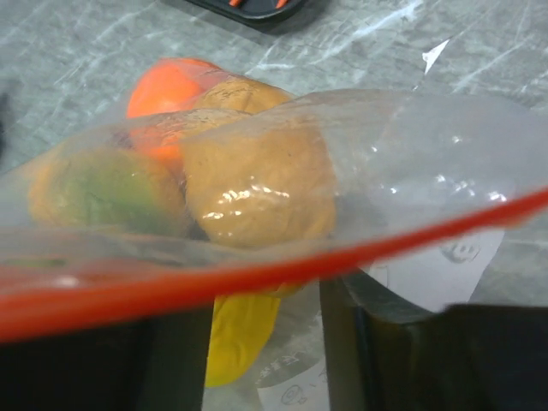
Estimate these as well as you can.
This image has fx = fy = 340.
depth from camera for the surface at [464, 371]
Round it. approx. 3 cm
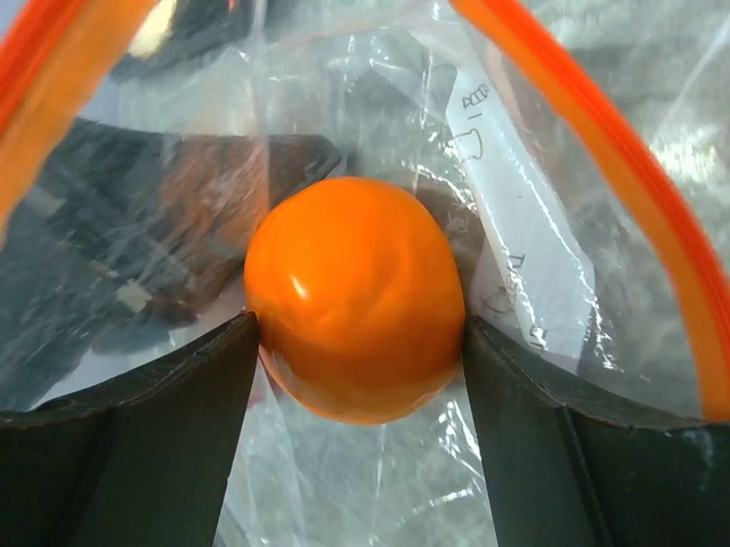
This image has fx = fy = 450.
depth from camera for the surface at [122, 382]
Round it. approx. 9 cm
